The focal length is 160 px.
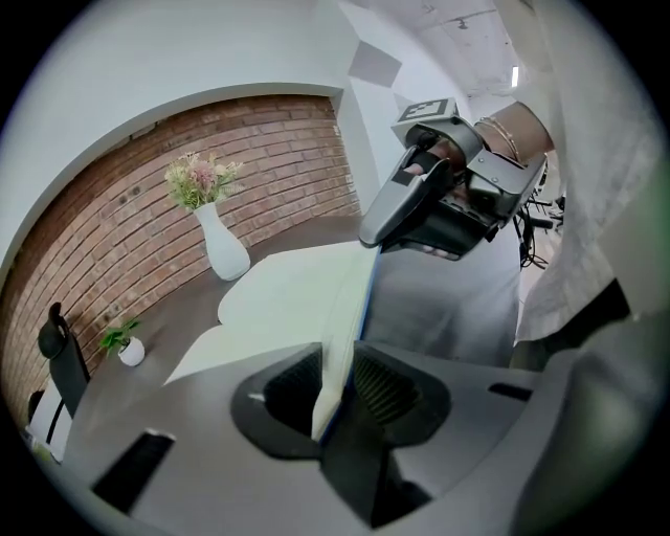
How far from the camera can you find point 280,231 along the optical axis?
0.73m

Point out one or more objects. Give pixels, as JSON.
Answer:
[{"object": "curved brick wall", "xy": [158, 200]}, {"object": "blue cover", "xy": [365, 307]}, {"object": "small potted plant", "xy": [129, 347]}]

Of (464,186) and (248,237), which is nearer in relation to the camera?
(464,186)

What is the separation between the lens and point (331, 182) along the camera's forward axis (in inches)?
32.75

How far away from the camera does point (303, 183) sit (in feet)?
2.43

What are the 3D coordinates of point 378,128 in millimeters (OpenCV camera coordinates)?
(237, -779, 693)

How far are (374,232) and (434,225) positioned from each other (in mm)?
64

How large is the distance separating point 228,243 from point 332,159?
29.77 inches

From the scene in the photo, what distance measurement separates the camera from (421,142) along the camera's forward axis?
11.8cm

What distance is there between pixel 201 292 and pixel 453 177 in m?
0.58

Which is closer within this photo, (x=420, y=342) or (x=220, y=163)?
(x=420, y=342)

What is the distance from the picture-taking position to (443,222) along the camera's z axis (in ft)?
0.44

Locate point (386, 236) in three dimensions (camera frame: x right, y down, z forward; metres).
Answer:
(0.048, -0.030, 0.142)

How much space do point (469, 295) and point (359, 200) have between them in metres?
0.95

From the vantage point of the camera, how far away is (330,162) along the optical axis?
2.612 feet

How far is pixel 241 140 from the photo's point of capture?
516 mm

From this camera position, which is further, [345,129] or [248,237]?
[345,129]

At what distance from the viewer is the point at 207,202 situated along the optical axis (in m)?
0.31
